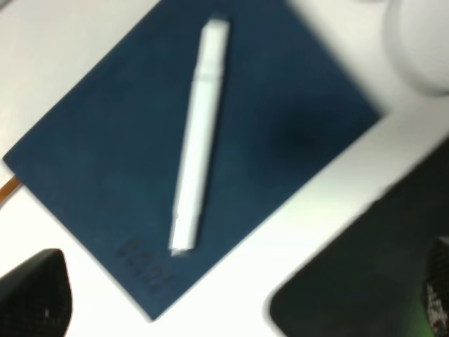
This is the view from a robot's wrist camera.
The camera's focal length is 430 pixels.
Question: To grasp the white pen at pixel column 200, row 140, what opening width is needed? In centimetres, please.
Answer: 2.0 centimetres.

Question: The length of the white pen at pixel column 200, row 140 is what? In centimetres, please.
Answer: 17.2 centimetres.

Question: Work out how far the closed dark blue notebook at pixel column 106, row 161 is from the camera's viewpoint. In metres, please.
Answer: 0.308 metres.

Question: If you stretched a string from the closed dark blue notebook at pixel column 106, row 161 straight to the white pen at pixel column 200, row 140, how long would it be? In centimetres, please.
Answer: 7.1 centimetres.

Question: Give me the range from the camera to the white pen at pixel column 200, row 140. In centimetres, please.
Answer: 29.6 centimetres.

